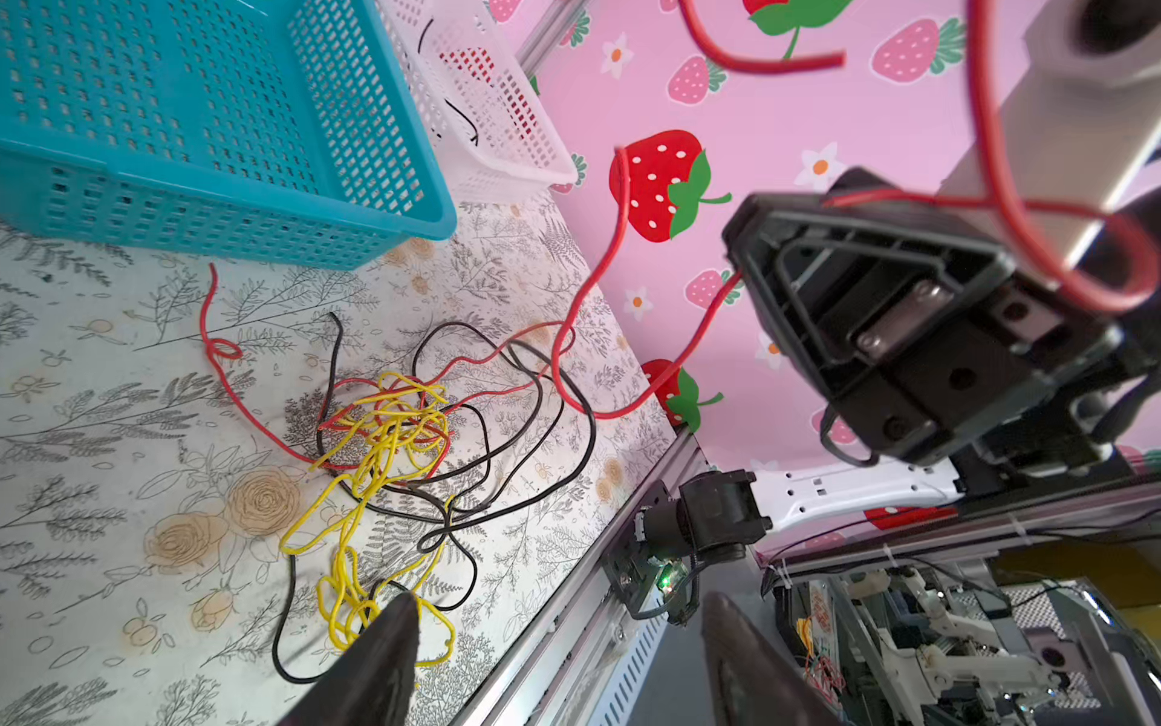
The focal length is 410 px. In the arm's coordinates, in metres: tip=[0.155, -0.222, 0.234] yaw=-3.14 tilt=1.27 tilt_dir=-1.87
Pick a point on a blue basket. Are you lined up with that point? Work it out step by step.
Blue basket: at (211, 127)
Spot straight below the gripper: (267, 688)
Error right in the picture ≈ -0.179 m
Error up in the picture ≈ 0.332 m
Picture right, in the arm's axes = (cos(yaw), sin(yaw)) = (cos(-3.14), sin(-3.14)) = (-1.000, -0.002)
Picture up, in the arm's axes = (-sin(yaw), cos(yaw)) = (0.002, -1.000)
Move = error right * picture right + error up * picture up = -0.179 * (-1.000, -0.002) + 0.332 * (0.002, -1.000) = (0.180, -0.332) m
Target = tip + move = (0.155, -0.222) + (0.180, -0.332) = (0.335, -0.554) m
Length of the move = sqrt(0.180^2 + (-0.332)^2) = 0.378 m
Lined up (within 0.02 m)? 0.378 >= 0.02, so no
